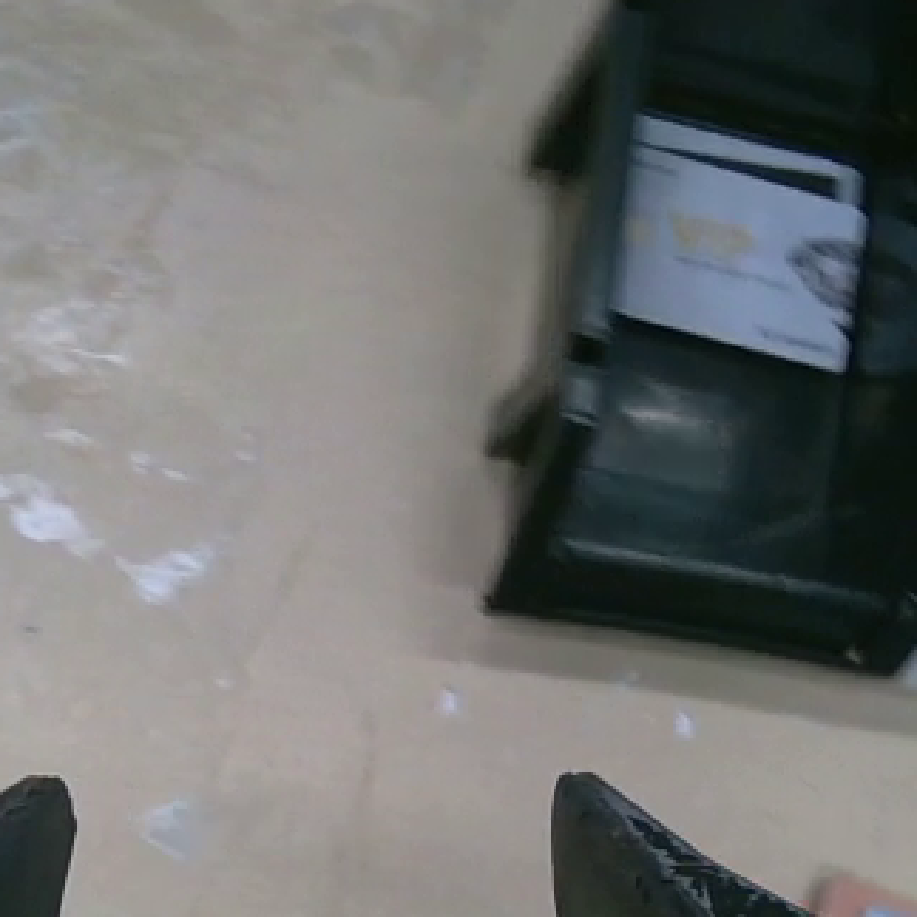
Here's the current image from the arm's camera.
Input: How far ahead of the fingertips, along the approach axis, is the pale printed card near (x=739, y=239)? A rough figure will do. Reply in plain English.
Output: The approach-axis offset between the TCP and the pale printed card near (x=739, y=239) is 23 centimeters.
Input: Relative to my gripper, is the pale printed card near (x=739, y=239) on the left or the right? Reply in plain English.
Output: The pale printed card near (x=739, y=239) lies to the gripper's right.
